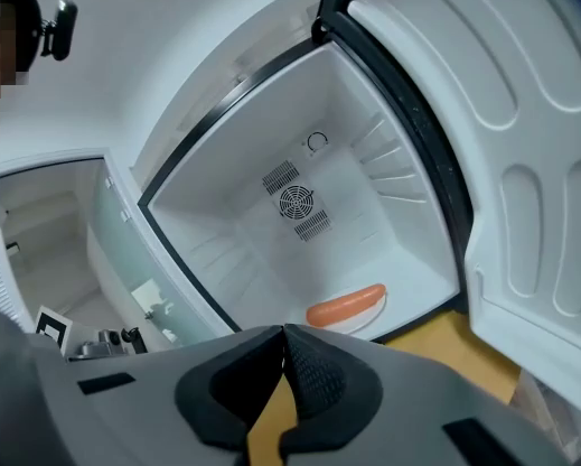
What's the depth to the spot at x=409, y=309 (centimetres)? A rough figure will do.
roughly 25 centimeters
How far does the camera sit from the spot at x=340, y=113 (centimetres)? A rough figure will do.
roughly 27 centimeters
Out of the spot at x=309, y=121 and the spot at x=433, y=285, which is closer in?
the spot at x=433, y=285
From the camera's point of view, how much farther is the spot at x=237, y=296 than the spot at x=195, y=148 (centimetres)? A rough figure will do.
roughly 11 centimeters
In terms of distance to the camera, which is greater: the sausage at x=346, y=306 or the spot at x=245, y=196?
the spot at x=245, y=196
